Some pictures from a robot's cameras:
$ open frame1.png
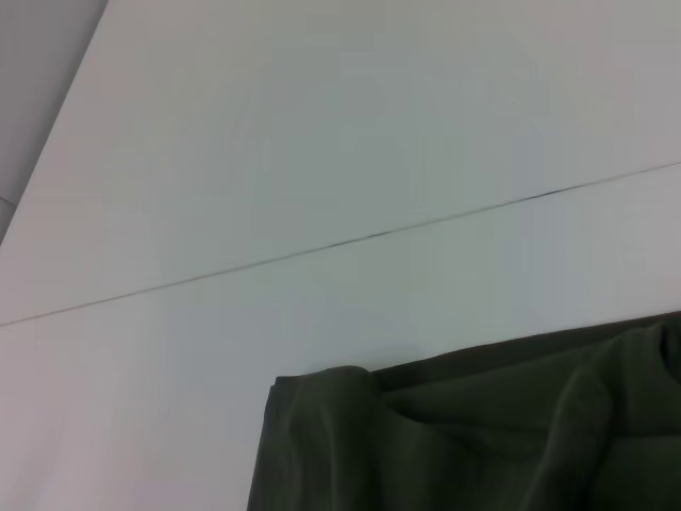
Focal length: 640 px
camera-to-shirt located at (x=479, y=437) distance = 11.7 in
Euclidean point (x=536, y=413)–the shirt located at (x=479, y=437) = 1.1 in
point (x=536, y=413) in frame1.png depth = 11.3 in
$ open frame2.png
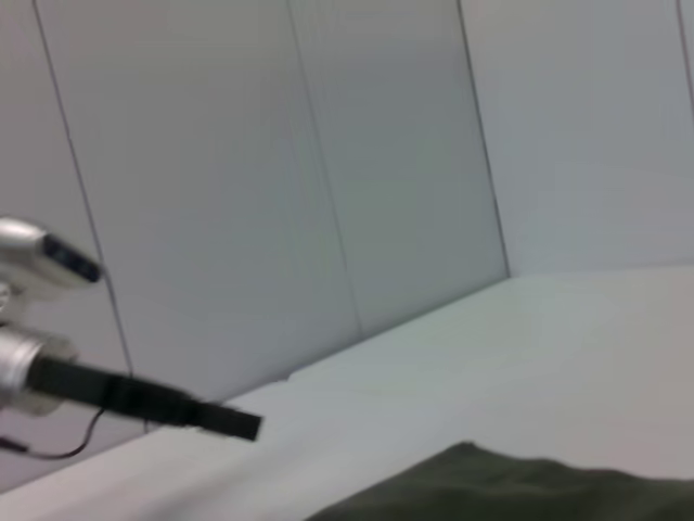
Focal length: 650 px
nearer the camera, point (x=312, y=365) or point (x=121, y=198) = Point (x=121, y=198)
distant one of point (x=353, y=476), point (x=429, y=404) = Point (x=429, y=404)
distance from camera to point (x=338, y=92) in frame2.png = 43.4 in
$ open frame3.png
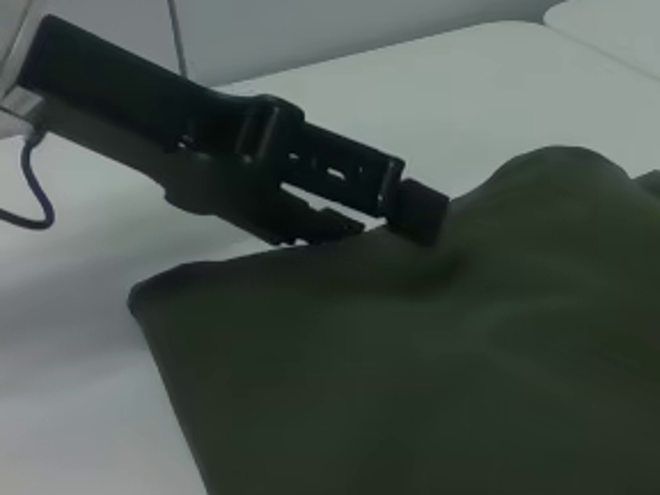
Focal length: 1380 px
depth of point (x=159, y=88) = 19.2 in
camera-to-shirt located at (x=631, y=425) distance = 16.9 in
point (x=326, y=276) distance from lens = 21.1 in
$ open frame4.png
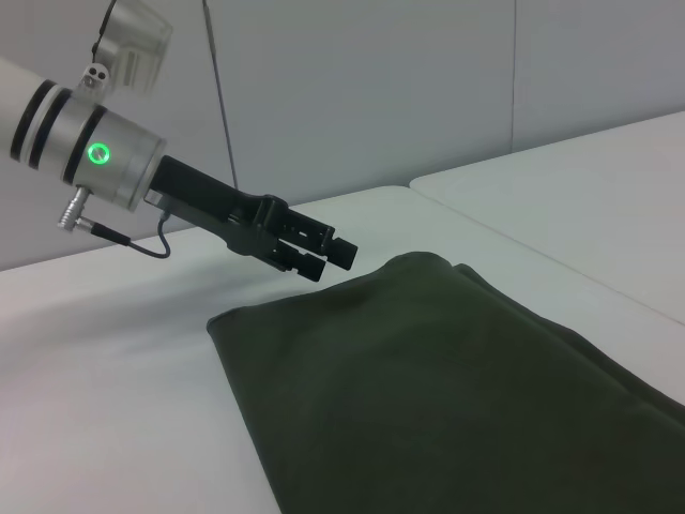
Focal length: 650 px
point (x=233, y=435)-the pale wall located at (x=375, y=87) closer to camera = Point (x=233, y=435)
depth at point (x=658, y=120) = 37.9 in
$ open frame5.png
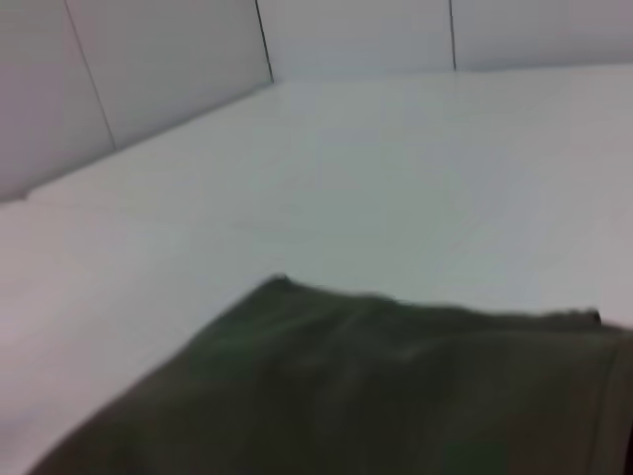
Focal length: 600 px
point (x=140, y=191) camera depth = 29.7 in
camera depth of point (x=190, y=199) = 27.2 in
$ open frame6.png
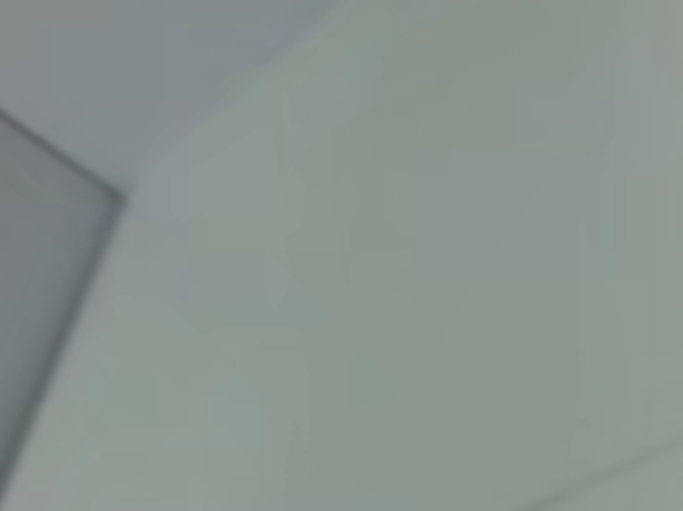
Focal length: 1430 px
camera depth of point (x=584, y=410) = 20.2 in
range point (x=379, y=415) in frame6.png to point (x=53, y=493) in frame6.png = 15.8 in
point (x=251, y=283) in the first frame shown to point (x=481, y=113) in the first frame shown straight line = 8.0 in
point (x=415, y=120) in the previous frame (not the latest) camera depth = 31.6 in
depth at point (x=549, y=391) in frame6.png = 21.3 in
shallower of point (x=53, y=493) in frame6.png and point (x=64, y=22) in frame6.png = Point (x=53, y=493) in frame6.png
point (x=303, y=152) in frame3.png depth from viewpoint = 19.9 in
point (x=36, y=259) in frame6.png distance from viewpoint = 47.1 in
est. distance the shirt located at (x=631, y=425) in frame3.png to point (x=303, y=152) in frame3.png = 6.1 in
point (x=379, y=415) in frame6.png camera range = 25.2 in
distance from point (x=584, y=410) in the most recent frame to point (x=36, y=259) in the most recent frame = 30.1 in
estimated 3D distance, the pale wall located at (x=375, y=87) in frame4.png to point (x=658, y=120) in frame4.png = 18.3 in
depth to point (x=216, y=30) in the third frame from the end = 26.5 in
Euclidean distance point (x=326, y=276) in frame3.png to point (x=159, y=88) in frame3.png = 4.0 in
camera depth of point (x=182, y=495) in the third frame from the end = 14.0 in
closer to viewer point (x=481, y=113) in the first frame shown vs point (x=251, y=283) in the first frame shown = Point (x=481, y=113) in the first frame shown
